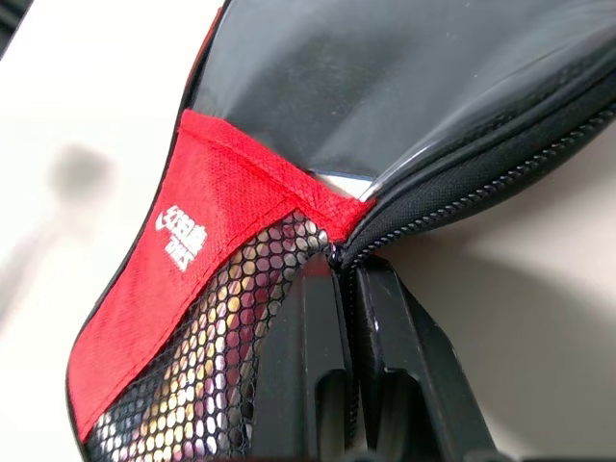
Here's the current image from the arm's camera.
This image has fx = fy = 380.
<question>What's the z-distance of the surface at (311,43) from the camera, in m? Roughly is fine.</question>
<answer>0.12m</answer>
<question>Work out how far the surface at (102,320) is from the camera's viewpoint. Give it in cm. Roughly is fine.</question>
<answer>16cm</answer>
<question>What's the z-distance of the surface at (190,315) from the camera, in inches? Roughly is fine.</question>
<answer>5in</answer>
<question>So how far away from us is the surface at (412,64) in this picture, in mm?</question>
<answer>101mm</answer>
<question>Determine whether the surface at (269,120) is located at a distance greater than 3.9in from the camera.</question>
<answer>yes</answer>
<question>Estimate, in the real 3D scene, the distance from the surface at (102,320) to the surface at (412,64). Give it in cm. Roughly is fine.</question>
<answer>15cm</answer>
